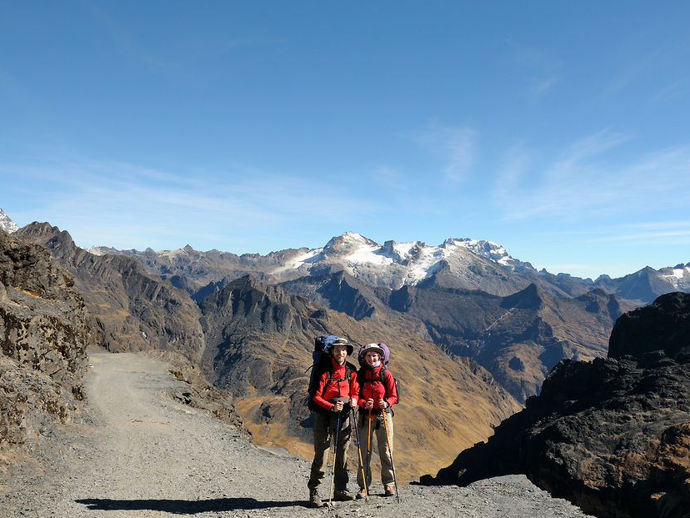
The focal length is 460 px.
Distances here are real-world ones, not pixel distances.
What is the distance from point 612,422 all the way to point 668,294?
1870 inches

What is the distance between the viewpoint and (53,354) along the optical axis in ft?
82.0

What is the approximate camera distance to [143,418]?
980 inches

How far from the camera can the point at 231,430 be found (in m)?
25.7

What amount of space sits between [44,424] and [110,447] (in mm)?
2435

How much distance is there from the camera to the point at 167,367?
47.1m

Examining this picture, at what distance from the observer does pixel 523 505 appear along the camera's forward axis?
12.7 meters

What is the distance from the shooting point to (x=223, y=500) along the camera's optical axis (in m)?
12.7

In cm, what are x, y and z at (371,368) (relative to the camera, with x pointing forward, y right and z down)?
(1092, 65, 257)

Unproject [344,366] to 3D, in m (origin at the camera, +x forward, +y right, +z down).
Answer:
(10.83, 0.02, 2.50)

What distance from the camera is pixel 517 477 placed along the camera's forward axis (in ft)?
53.2

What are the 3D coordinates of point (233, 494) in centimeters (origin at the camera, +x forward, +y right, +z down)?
(1342, -308, 662)

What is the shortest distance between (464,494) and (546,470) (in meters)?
21.6

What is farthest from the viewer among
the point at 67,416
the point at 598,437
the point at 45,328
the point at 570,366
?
the point at 570,366

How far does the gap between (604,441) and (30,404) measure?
33.3m

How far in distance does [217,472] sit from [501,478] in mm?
9869

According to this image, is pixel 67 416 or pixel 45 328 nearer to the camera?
pixel 67 416

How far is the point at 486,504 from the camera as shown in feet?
41.3

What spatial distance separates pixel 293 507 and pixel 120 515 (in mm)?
3945

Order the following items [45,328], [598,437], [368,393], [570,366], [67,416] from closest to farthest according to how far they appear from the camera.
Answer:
[368,393], [67,416], [45,328], [598,437], [570,366]

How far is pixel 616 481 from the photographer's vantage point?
26.4m

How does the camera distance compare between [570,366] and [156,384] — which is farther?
[570,366]

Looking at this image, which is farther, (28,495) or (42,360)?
(42,360)
